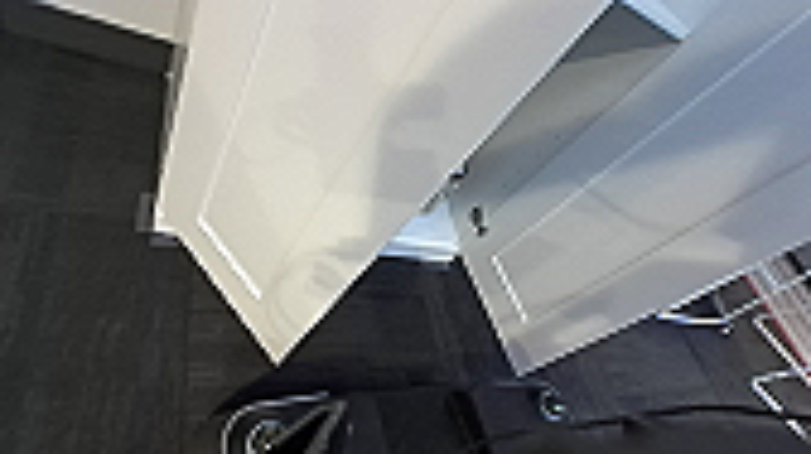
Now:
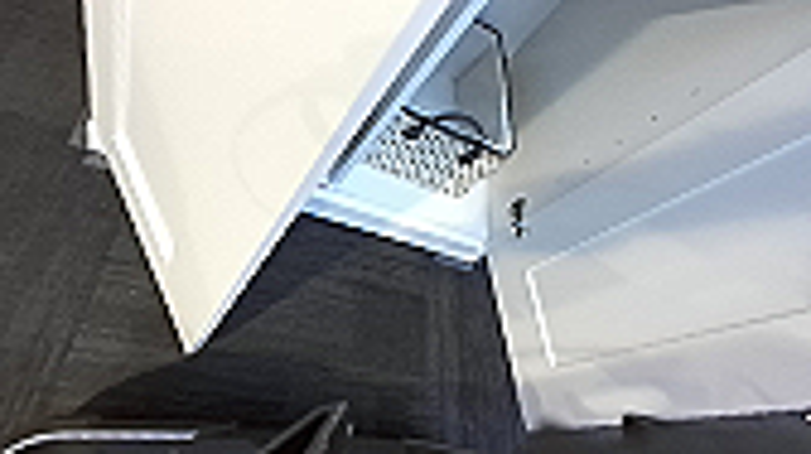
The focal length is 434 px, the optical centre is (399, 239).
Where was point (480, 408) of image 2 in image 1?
[482, 369]
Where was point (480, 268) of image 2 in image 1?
[456, 265]
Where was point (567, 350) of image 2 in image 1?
[535, 306]
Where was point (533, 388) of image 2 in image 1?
[517, 343]
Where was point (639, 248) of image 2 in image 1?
[568, 223]
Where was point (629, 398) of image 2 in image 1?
[586, 327]
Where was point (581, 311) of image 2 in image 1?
[539, 276]
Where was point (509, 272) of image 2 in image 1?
[480, 263]
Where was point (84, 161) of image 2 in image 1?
[152, 242]
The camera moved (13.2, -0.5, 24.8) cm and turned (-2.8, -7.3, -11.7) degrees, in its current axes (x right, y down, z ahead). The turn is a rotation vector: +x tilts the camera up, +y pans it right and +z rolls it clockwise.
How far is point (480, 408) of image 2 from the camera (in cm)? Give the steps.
Match in image 1: (482, 369)
Lens distortion: small
Corrected for the turn = (482, 369) rotated by (2.8, 7.3, 11.7) degrees = (512, 370)
Parallax in y = 370 - 408 = -38 px
Pixels from centre = 370 - 239 = 131 px
Depth = (focal length * move down - pixels from centre * move ahead) / parallax = (434 * (-0.5) - 131 * 24.8) / (-38) = (-217 - 3248.8) / (-38) = -3465.8 / (-38) = 91.2 cm
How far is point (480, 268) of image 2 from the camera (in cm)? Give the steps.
Match in image 1: (456, 265)
Lens distortion: small
Corrected for the turn = (456, 265) rotated by (2.8, 7.3, 11.7) degrees = (508, 261)
Parallax in x = 508 - 480 = 28 px
Pixels from centre = 508 - 399 = 109 px
Depth = (focal length * move right - pixels from centre * move ahead) / parallax = (434 * 13.2 - 109 * 24.8) / 28 = (5728.8 - 2703.2) / 28 = 3025.6 / 28 = 108.1 cm
